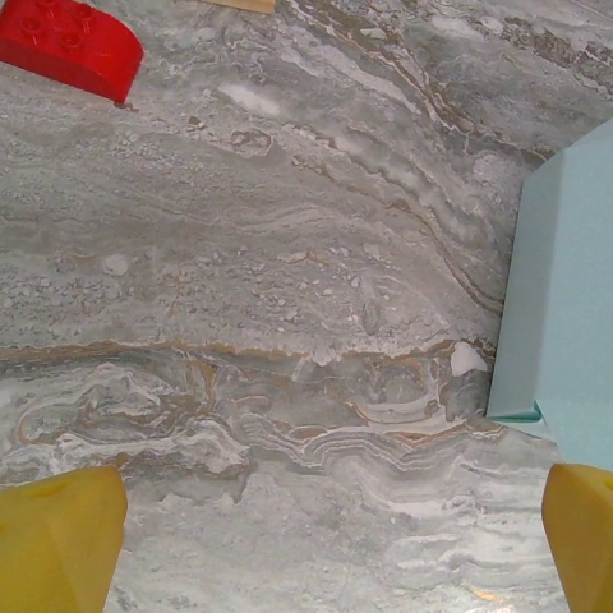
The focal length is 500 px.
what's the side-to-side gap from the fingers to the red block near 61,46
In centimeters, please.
My estimate is 12.1 centimeters to the left.
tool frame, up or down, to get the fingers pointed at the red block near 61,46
You'd move up.
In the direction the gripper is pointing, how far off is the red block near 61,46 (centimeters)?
Approx. 18.0 centimeters.
